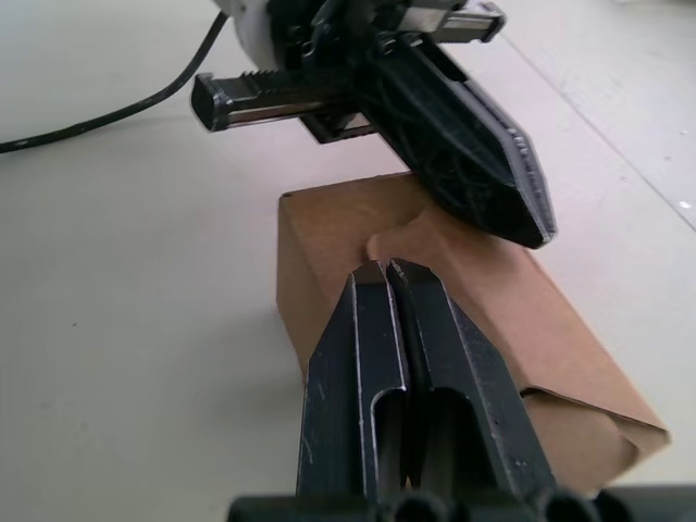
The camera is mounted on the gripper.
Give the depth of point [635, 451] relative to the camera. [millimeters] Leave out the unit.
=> 92
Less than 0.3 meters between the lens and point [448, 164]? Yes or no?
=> Yes
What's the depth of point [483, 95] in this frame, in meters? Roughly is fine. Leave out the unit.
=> 0.12
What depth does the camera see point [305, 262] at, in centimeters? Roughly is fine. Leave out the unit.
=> 12
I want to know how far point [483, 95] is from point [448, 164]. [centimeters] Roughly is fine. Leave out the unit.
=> 2
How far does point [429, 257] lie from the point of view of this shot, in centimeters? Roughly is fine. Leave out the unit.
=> 11
